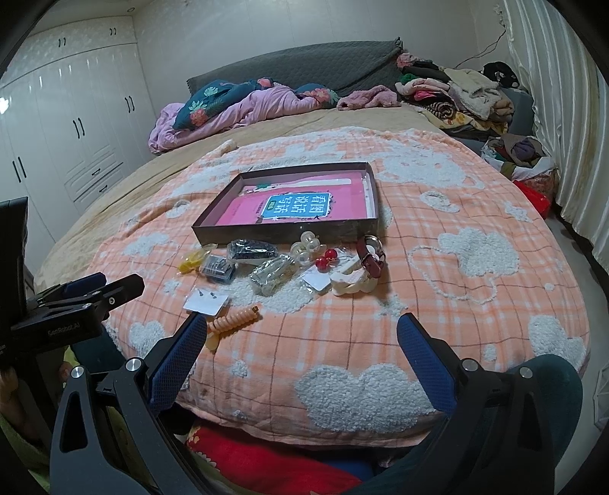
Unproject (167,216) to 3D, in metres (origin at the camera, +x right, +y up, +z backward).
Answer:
(-0.347, 0.087, -0.523)

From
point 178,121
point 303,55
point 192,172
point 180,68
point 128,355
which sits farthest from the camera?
point 180,68

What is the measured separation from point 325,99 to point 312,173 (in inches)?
49.49

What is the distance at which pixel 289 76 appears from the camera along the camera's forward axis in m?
1.696

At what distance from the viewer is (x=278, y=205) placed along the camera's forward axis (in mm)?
436

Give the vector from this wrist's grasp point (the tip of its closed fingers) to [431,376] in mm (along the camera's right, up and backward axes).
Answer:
(50, -14, 56)

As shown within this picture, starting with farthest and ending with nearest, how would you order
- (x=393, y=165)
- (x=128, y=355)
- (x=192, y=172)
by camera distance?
1. (x=192, y=172)
2. (x=393, y=165)
3. (x=128, y=355)

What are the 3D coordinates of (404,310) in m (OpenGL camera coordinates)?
(0.112, -0.066, -0.234)

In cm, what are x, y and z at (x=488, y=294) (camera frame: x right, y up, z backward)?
(23.6, -5.7, -22.4)

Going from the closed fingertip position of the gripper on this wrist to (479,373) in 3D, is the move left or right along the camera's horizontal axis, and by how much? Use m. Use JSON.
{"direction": "right", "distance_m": 0.062}

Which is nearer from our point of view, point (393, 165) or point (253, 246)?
point (253, 246)

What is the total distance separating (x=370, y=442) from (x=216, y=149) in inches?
40.53

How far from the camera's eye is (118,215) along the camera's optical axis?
0.664 m

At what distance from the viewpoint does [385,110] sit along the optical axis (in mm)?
1168

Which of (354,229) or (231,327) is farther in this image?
(354,229)

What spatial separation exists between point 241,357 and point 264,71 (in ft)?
7.668

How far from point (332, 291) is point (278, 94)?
5.218 ft

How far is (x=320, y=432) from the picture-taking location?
0.202 meters

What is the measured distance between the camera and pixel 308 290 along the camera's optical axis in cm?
28.9

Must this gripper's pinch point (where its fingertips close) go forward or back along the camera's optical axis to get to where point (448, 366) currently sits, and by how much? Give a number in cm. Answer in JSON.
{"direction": "back", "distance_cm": 6.4}

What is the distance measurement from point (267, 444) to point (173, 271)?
31.7 centimetres

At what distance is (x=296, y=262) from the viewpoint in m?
0.312

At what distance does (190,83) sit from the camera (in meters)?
1.841

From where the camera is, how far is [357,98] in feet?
4.294

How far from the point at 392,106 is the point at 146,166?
5.616ft

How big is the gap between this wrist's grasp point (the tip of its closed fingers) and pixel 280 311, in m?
0.149

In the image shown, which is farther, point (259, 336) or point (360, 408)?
point (259, 336)
